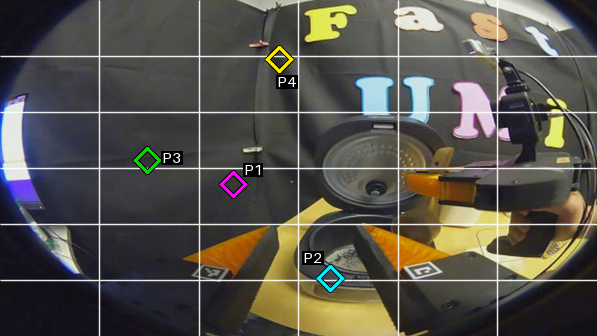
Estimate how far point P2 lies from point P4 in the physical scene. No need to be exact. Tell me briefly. ~1088mm
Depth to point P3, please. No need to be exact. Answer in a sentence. Point P3 sits about 682mm away.
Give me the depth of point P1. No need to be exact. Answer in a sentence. Point P1 sits about 1070mm away.
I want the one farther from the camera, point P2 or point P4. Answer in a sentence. That's point P4.
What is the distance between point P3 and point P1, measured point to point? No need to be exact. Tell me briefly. Close to 484mm.
